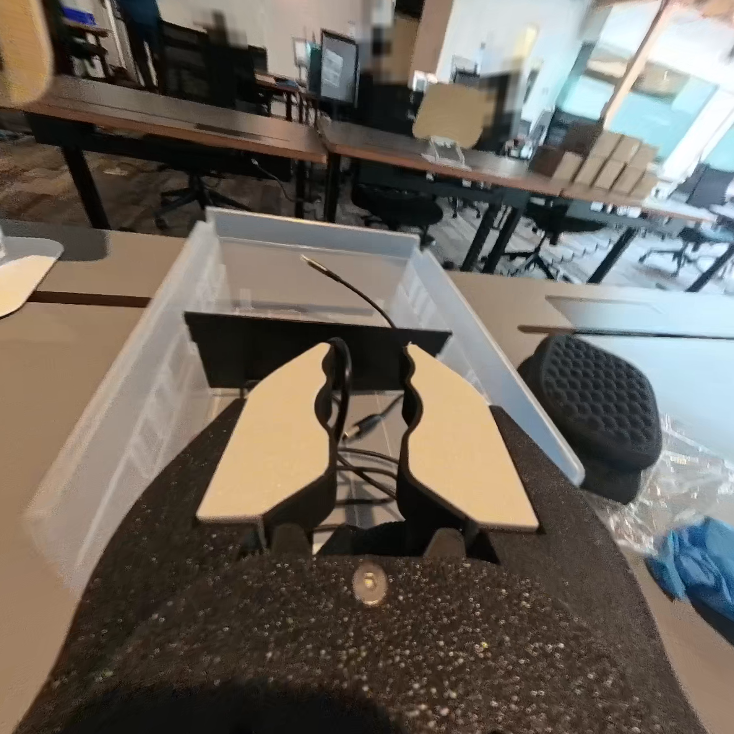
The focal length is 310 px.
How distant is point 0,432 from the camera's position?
20.6cm

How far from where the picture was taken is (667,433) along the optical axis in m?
0.332

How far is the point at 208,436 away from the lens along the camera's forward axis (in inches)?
3.17

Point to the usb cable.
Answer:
(347, 375)

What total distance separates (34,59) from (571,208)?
2.152 m

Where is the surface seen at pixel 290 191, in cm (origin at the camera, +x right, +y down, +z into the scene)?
(-78.1, -178.9, 313.7)

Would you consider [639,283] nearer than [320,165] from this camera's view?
Yes

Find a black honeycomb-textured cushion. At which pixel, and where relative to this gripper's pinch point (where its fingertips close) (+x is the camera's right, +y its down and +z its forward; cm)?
(596, 400), offset (23.0, 4.2, 16.4)

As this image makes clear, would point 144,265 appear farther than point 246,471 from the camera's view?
Yes

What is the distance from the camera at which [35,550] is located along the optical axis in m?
0.167

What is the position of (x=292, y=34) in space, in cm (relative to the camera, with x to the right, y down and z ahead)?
(-119.9, -533.2, 493.9)

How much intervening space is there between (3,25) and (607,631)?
1.516ft

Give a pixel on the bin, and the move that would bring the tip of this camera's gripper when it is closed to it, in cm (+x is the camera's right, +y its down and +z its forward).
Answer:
[118, 377], offset (-11.1, 1.3, -0.8)

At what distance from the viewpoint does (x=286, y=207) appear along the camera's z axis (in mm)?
2789

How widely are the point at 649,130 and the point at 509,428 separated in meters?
7.304

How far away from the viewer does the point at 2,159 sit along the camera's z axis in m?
2.366

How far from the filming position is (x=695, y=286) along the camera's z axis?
2.839m

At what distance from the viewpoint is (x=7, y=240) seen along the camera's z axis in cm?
35.2

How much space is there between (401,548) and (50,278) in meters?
0.433

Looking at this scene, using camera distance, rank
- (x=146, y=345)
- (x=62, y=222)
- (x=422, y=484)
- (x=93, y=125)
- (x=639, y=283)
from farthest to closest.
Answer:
(x=639, y=283), (x=62, y=222), (x=93, y=125), (x=146, y=345), (x=422, y=484)

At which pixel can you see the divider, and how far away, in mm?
[278,348], 234 mm
